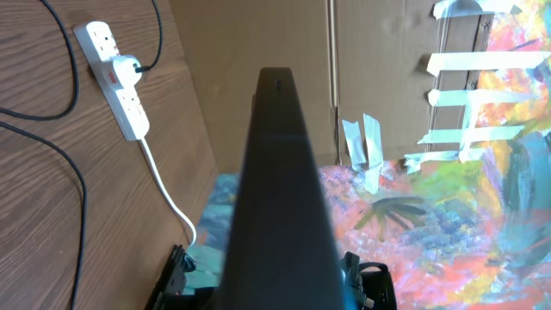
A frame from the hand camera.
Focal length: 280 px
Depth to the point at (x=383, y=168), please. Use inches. 39.7 inches
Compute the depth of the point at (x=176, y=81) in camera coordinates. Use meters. 0.773 meters
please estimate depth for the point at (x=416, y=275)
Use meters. 1.295 meters
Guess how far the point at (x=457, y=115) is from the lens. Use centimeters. 89.4 centimeters
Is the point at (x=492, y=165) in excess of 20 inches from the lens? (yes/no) Yes
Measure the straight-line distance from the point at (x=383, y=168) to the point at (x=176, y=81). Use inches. 29.4 inches
